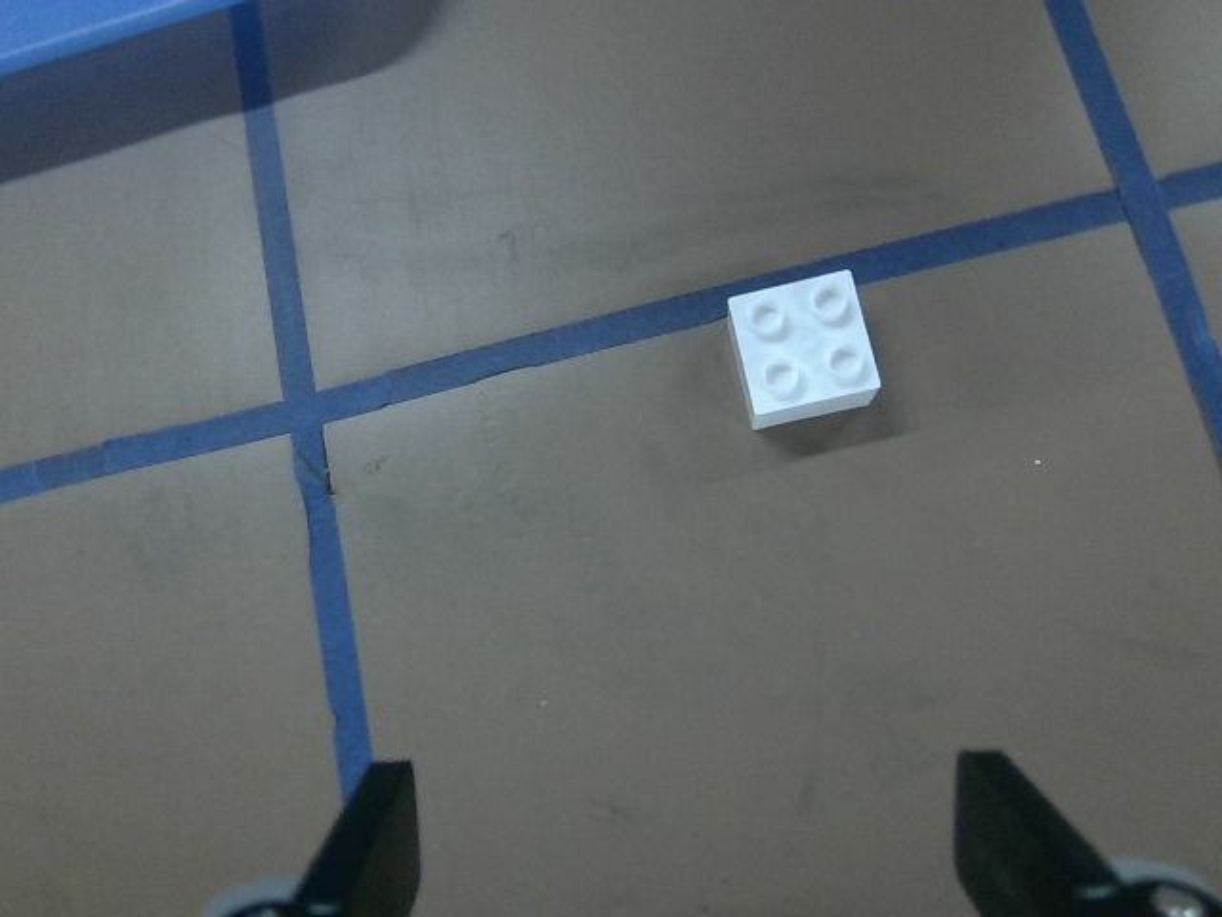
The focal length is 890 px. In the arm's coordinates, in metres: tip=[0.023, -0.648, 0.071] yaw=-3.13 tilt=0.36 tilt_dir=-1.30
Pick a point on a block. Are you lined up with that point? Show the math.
Block: pixel (804, 352)
Where the gripper would land: (690, 747)
Gap right in the image ~ 0.034 m
Gap up in the image ~ 0.096 m
Image right, in the arm's axes = (cos(yaw), sin(yaw)) = (cos(-3.13), sin(-3.13)) = (-1.000, -0.012)
Image up, in the arm's axes = (-sin(yaw), cos(yaw)) = (0.012, -1.000)
Move = gap right * image right + gap up * image up = 0.034 * (-1.000, -0.012) + 0.096 * (0.012, -1.000) = (-0.033, -0.096) m
New position = tip + move = (0.023, -0.648) + (-0.033, -0.096) = (-0.010, -0.744) m
Distance to move = sqrt((-0.033)**2 + (-0.096)**2) = 0.102 m
Lined up (within 0.02 m)? 0.102 >= 0.02, so no
